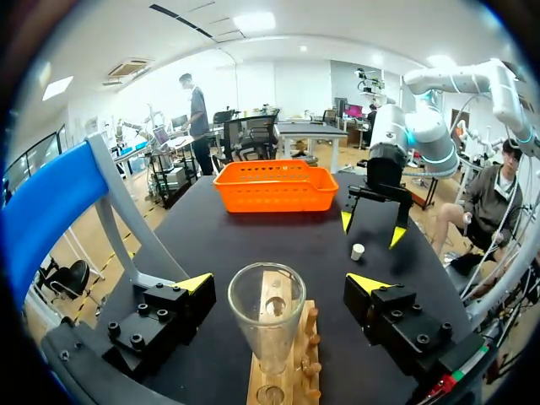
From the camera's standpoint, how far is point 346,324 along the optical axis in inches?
8.05

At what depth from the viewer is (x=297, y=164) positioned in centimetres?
51.3

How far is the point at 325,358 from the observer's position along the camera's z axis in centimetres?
16.6

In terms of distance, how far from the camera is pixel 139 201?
7.162 ft

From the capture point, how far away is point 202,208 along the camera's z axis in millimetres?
472

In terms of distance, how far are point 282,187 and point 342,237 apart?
0.553ft

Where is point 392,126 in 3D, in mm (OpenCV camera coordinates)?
(262, -195, 314)

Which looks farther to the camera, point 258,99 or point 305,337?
point 258,99

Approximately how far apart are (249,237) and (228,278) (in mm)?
109

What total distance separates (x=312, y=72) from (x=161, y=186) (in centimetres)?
461.8

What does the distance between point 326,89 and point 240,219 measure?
16.943 ft

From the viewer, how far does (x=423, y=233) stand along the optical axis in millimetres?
1393

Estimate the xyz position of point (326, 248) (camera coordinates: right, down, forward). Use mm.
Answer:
(96, 73, 338)

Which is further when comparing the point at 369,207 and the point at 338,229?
the point at 369,207

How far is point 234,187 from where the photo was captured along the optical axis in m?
0.394

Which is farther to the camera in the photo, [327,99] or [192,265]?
[327,99]

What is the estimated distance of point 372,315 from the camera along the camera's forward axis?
0.209ft
